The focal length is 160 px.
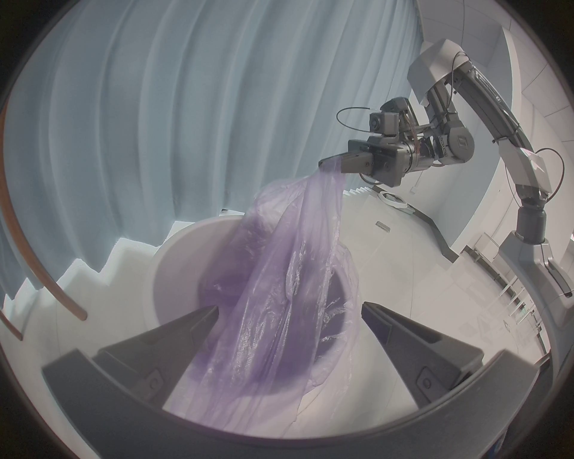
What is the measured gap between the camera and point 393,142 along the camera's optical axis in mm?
168

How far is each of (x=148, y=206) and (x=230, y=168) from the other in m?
0.299

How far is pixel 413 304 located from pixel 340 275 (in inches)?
22.27

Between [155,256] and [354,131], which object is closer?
[155,256]

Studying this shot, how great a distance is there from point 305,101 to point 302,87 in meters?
0.059

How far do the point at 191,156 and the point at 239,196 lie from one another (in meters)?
0.240

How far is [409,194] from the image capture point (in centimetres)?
171.8

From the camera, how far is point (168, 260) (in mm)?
147

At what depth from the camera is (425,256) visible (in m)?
0.822

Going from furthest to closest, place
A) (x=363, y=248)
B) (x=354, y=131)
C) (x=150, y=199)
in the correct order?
(x=354, y=131)
(x=363, y=248)
(x=150, y=199)

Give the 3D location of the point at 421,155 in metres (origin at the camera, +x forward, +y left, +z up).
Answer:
(0.179, -0.210, 0.116)

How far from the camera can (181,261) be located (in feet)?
0.553

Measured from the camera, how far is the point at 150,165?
0.271 m

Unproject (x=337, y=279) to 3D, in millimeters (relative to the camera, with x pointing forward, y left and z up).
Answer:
(178, -61, -60)

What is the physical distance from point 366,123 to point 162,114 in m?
1.251

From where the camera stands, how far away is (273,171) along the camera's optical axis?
2.260 feet

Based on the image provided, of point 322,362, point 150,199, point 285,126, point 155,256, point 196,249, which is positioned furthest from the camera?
point 285,126

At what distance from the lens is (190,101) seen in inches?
11.11

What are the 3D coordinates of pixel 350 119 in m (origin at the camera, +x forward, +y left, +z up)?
(0.795, -0.394, 0.692)

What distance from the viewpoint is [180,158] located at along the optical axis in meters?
0.365

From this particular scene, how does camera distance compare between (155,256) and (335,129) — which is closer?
(155,256)

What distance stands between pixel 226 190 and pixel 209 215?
0.410ft

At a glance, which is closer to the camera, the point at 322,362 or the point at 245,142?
the point at 322,362
